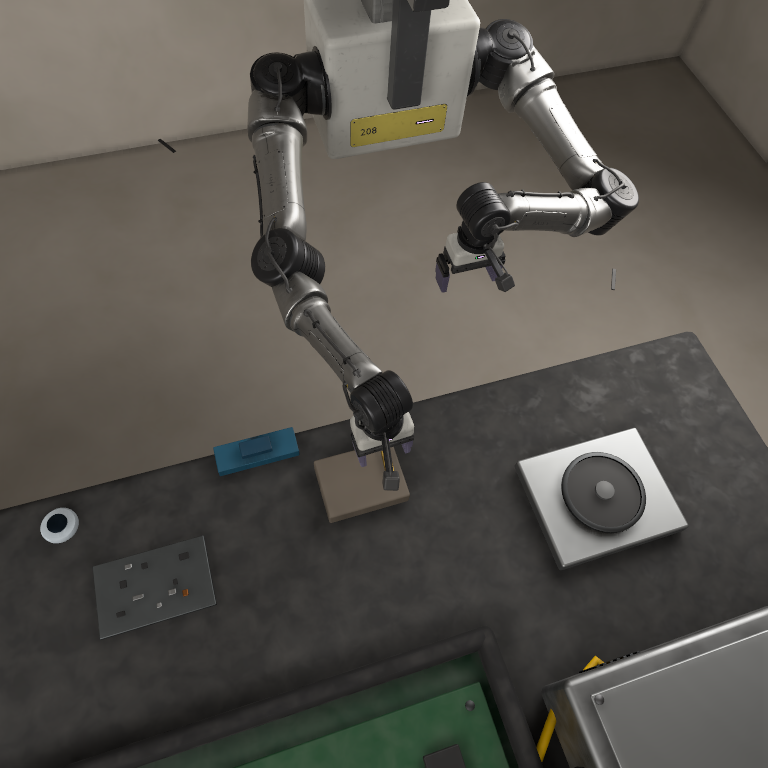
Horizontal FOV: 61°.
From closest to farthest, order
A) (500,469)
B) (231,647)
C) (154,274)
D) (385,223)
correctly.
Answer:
(231,647), (500,469), (154,274), (385,223)

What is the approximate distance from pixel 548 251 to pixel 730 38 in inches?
54.11

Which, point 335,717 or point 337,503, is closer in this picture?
point 335,717

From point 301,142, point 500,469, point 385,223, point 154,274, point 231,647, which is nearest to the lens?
point 231,647

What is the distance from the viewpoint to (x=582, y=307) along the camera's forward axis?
7.938 ft

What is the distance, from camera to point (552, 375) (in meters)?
1.43

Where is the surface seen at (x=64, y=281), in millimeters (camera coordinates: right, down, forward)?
(-1153, -370, 2360)

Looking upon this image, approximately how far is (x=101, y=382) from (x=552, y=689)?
1.72 metres

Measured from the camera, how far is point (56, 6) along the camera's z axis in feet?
7.09

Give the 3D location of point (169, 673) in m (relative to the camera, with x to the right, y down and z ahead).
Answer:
(-0.363, 0.490, 1.106)

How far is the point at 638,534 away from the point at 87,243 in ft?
7.09

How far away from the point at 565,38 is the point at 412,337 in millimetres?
1639

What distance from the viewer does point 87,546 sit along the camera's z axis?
120.1 centimetres

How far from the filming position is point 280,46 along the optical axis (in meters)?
2.52

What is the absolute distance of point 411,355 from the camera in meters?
2.28

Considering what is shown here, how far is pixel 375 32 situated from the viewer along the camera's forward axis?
1.18 m

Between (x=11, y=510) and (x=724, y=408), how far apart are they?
1.46 metres

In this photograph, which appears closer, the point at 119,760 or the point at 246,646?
the point at 119,760

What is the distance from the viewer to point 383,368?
2251 millimetres

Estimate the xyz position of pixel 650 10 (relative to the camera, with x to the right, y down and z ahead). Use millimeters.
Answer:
(1184, -1659, 2905)

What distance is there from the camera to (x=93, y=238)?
246.2cm

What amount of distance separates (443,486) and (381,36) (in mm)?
846

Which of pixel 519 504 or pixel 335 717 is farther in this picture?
pixel 519 504
